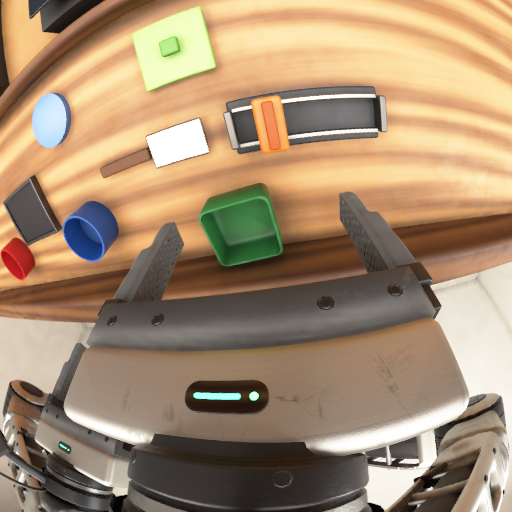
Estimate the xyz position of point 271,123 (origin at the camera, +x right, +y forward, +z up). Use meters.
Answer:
(0.013, 0.170, 0.110)

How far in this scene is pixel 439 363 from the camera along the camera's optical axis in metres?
0.04

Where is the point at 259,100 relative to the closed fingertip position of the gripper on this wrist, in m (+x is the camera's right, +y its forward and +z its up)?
(0.003, 0.012, 0.105)

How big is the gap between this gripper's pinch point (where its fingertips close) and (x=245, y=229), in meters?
0.15

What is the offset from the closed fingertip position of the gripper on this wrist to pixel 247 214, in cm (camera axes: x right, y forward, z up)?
(-1.1, 13.8, 2.8)

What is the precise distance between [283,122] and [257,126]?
0.02 metres

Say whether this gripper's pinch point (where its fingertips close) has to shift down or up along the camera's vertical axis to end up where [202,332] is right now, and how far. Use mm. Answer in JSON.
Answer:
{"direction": "down", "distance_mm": 45}

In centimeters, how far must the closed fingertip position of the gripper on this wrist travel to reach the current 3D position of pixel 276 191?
13.4

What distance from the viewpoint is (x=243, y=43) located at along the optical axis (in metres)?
0.16

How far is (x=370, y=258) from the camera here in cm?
9.8

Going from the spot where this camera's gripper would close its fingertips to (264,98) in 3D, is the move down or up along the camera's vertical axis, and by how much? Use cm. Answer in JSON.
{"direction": "up", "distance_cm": 10.7}

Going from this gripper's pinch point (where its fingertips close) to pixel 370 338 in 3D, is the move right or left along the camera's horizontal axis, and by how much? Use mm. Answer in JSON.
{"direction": "right", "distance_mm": 26}

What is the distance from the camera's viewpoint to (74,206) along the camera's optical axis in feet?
0.92

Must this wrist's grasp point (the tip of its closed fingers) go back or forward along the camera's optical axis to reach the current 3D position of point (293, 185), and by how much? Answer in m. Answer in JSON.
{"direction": "forward", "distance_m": 0.115}

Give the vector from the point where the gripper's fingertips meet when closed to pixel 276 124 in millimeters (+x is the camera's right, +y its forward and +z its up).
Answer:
(17, 21, 85)

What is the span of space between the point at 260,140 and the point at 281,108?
3.5cm

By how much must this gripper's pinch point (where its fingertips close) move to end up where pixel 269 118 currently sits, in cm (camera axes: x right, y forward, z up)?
(1.1, 1.7, 8.9)

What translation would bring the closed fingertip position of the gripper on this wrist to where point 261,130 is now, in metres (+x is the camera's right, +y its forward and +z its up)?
(0.005, 0.029, 0.084)

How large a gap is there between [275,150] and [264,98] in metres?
0.05

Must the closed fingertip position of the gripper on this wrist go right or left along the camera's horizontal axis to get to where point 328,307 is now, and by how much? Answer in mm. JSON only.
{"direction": "right", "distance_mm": 19}
